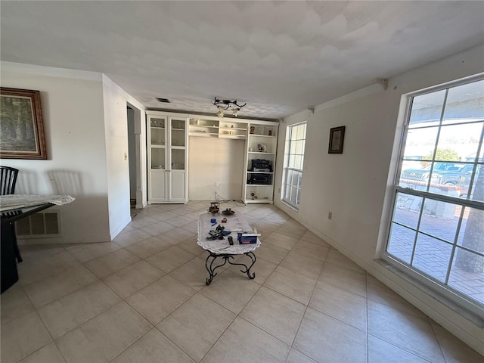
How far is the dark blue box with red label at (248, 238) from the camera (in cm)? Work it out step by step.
Edge pixels: (237, 238), (257, 237)
True span ≈ 20.6 cm
Apparent span = √((257 − 237)² + (238 − 237)²) = 20 px
Focal length ≈ 190 px
Depth = focal length × true span ÷ apparent span = 190 × 20.6 ÷ 20 = 195.7 cm
